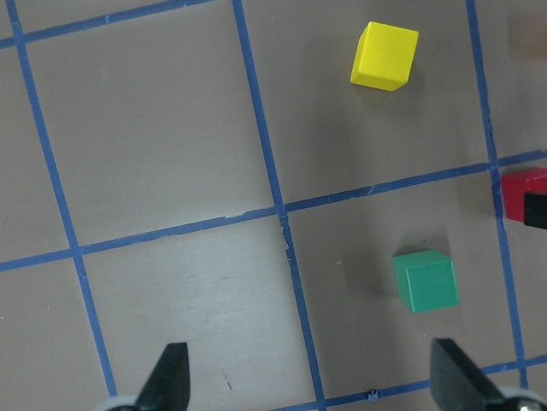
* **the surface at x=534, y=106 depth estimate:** 430 mm
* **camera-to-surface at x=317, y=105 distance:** 431 mm
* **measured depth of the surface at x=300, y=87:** 429 mm
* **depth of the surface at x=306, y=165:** 439 mm
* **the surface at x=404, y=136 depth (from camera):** 435 mm
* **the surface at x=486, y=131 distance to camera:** 434 mm
